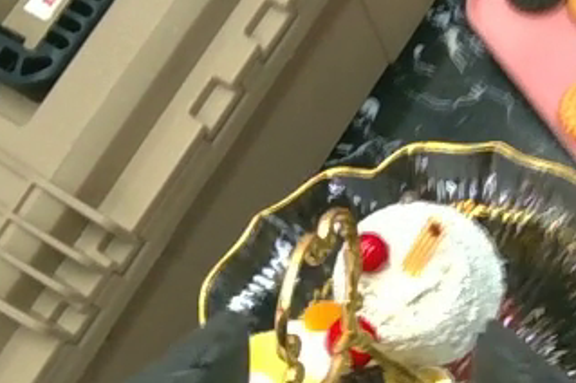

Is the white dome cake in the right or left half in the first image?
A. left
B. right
B

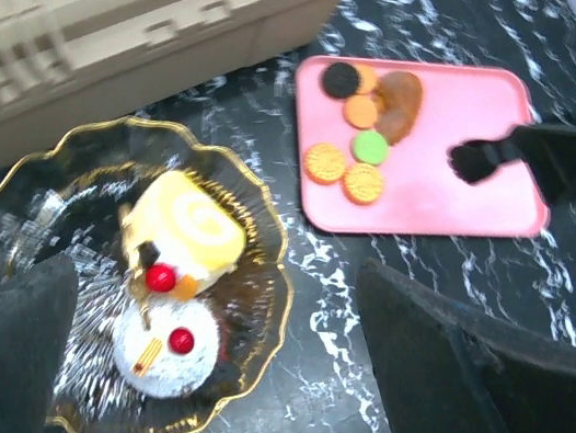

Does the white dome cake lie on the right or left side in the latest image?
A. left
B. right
A

